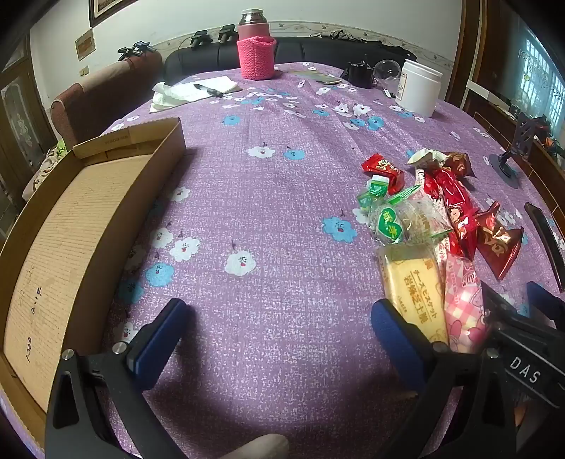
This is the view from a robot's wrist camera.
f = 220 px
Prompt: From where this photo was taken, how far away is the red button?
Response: Red button not visible

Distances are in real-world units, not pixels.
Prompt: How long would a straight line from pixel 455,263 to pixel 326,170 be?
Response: 0.130 m

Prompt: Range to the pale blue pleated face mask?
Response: Not in view

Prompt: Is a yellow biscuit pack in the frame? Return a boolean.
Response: True

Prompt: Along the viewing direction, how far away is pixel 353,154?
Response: 0.199 m

